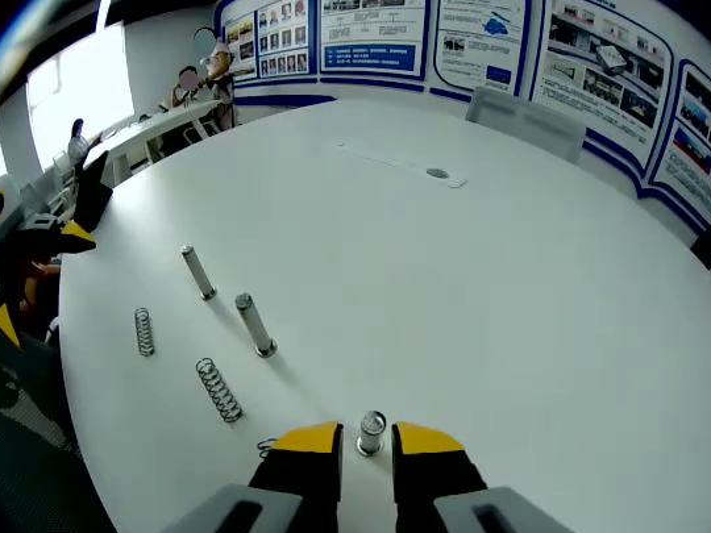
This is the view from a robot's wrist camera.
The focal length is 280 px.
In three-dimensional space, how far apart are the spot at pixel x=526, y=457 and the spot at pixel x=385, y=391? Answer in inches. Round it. About 5 in.
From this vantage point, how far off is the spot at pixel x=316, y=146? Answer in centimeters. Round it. Maybe 54 cm.
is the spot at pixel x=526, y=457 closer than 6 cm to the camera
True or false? false
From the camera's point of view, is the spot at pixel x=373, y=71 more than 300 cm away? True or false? false
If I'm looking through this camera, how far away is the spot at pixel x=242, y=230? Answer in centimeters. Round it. The camera is 31 cm from the spot at pixel x=242, y=230.
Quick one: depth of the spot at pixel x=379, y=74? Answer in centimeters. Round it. 200 cm, roughly.
